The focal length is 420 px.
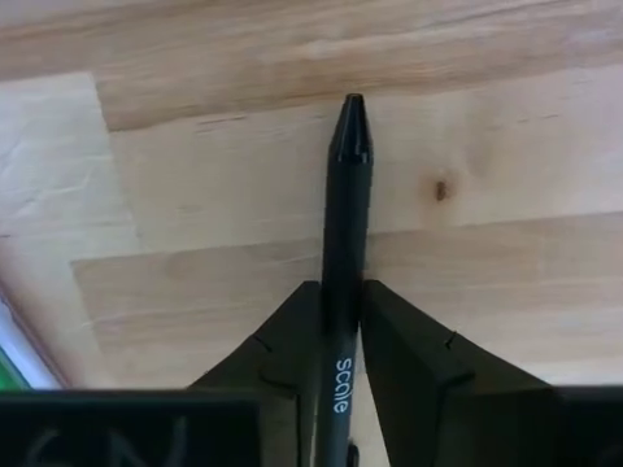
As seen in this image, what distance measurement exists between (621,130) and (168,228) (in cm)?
10.4

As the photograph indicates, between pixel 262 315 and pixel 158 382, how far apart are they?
1.53 inches

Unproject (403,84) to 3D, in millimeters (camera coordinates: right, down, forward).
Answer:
(19, -31, 88)

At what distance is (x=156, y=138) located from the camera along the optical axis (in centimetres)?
9.4

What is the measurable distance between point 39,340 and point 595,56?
151 millimetres

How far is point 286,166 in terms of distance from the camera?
96mm

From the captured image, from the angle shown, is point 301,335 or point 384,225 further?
point 384,225

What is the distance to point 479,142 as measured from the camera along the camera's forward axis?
9.3cm

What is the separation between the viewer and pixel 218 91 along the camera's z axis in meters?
0.09

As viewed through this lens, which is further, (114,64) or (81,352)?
(81,352)

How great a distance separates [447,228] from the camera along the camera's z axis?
10.1 cm

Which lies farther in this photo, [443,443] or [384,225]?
[384,225]

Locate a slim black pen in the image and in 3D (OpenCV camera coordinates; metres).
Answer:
(348, 234), at (0.008, 0.000, 0.095)

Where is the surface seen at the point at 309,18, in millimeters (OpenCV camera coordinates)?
(0, -43, 84)

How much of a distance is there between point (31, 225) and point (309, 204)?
0.224ft

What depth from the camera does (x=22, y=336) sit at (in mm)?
112

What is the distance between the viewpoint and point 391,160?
0.310 feet

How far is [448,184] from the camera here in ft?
0.32
